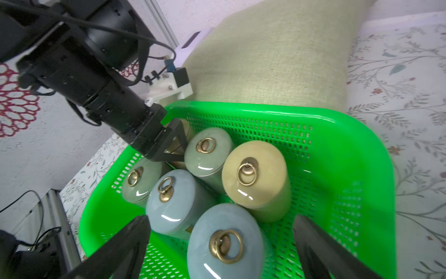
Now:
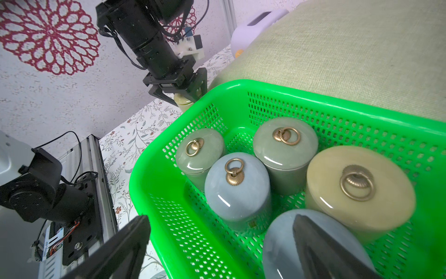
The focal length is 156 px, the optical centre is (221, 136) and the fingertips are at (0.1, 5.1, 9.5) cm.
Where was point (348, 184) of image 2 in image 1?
[243, 174]
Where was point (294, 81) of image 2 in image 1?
[213, 95]
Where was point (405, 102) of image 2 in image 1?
[283, 96]
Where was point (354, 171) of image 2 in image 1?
[245, 163]
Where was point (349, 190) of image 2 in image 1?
[243, 179]
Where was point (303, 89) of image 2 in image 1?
[220, 100]
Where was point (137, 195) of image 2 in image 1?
[86, 238]
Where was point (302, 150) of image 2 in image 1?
[218, 154]
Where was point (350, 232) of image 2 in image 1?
[247, 212]
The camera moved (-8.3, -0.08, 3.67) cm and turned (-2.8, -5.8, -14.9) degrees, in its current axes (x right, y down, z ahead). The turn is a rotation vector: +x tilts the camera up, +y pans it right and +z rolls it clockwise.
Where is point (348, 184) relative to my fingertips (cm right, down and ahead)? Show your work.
In image 1: (243, 174)
Lens distortion: small
With the camera's turn undone = (243, 174) rotated by (2.8, 5.8, 14.9) degrees = (249, 173)
Parallax in x = 249 - 348 = -99 px
Pixels from centre = 249 - 221 = 28 px
Depth = (focal length · move right - pixels from centre · move ahead) / parallax = (156 · (-8.3) - 28 · 3.67) / (-99) = (-1294.8 - 102.76) / (-99) = -1397.56 / (-99) = 14.1 cm
Right of the camera ≈ 11.6 cm
Down from the camera ≈ 4.0 cm
Offset = (right, down, depth) - fingertips = (11.6, 4.0, 14.1) - (0.1, 5.1, 9.5) = (11.5, -1.1, 4.6) cm
Between the fingers? no
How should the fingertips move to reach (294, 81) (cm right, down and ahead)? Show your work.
In image 1: (213, 95)
Lens distortion: small
With the camera's turn undone = (213, 95) rotated by (2.8, 5.8, 14.9) degrees = (241, 88)
Parallax in x = 241 - 294 = -53 px
Pixels from centre = 241 - 221 = 20 px
Depth = (focal length · move right - pixels from centre · move ahead) / parallax = (156 · (-8.3) - 20 · 3.67) / (-53) = (-1294.8 - 73.4) / (-53) = -1368.2 / (-53) = 25.8 cm
Right of the camera ≈ 12.1 cm
Down from the camera ≈ -8.5 cm
Offset = (right, down, depth) - fingertips = (12.1, -8.5, 25.8) - (0.1, 5.1, 9.5) = (12.0, -13.6, 16.3) cm
Between the fingers? no
